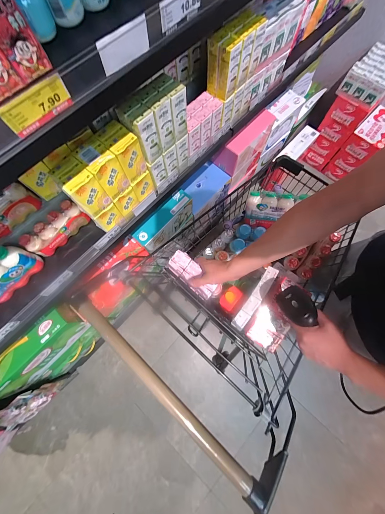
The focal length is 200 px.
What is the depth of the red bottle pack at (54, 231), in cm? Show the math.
Endpoints: (27, 250), (78, 207)
Real size ≈ 18.7 cm
Size in pixels = √((78 - 27)² + (250 - 207)²) = 67 px
Distance from the camera = focal length · real size / size in pixels = 200 · 18.7 / 67 = 55.8 cm
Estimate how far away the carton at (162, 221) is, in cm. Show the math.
Endpoints: (140, 244), (192, 199)
Real size ≈ 28.1 cm
Size in pixels = √((192 - 140)² + (244 - 199)²) = 69 px
Distance from the camera = focal length · real size / size in pixels = 200 · 28.1 / 69 = 81.4 cm
